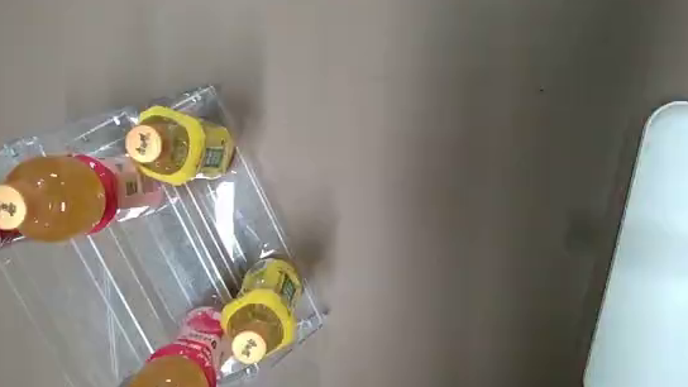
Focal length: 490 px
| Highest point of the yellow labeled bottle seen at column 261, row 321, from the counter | 220 millimetres |
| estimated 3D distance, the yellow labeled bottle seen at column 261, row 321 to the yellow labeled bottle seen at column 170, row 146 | 164 millimetres |
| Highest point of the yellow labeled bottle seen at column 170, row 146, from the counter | 220 millimetres |
